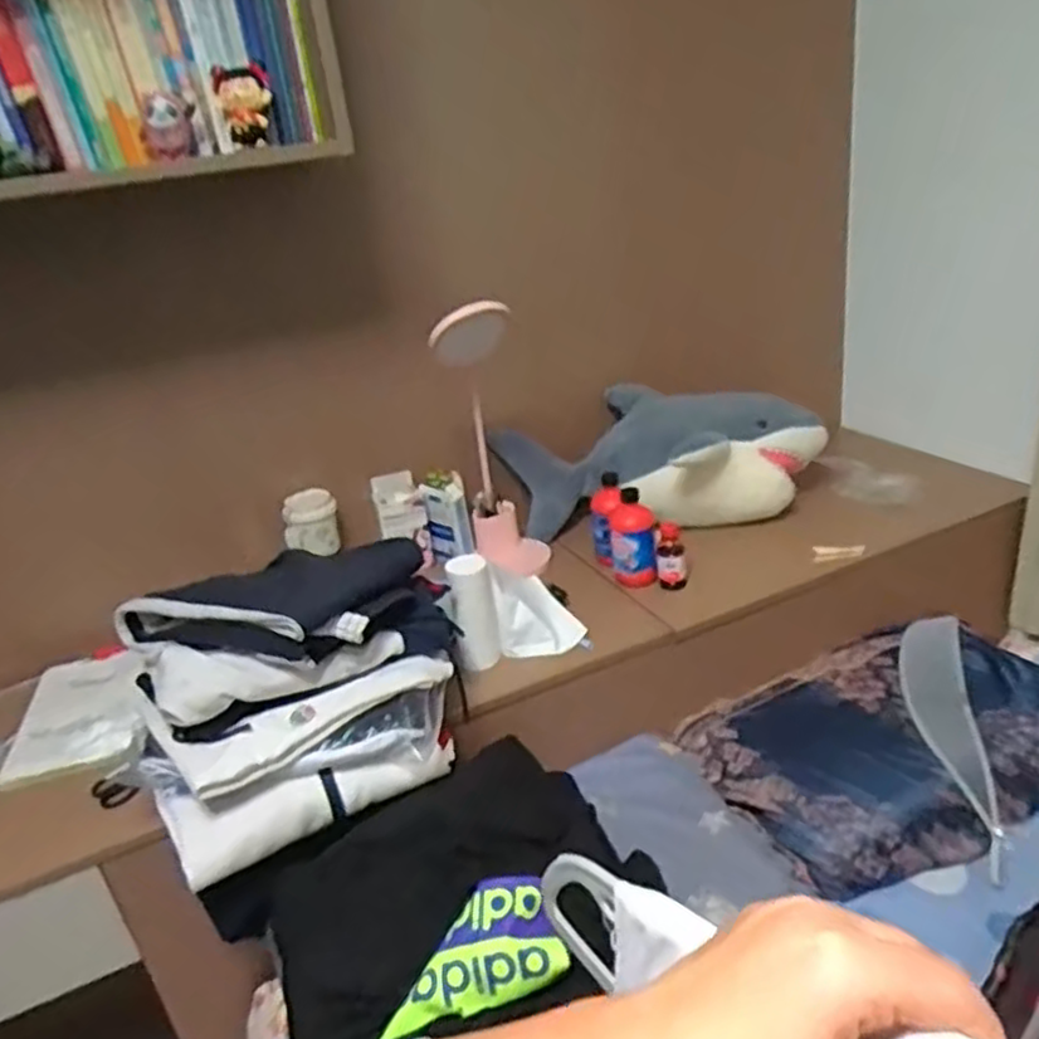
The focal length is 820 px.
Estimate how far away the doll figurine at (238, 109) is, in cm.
101.6
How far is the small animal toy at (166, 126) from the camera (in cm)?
100.1
